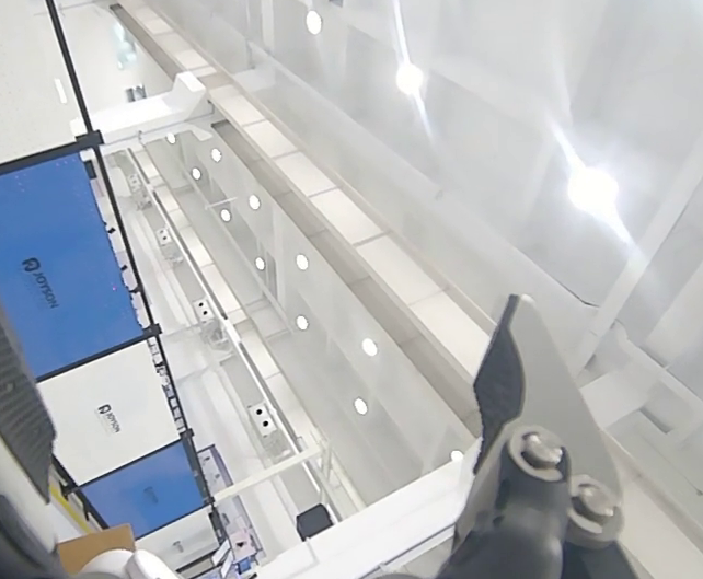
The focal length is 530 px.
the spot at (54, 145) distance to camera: 224.9 centimetres
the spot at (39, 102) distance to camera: 209.0 centimetres
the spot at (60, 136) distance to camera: 224.3 centimetres
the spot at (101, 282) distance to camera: 291.4 centimetres
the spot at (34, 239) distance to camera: 248.5 centimetres
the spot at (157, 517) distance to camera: 507.2 centimetres
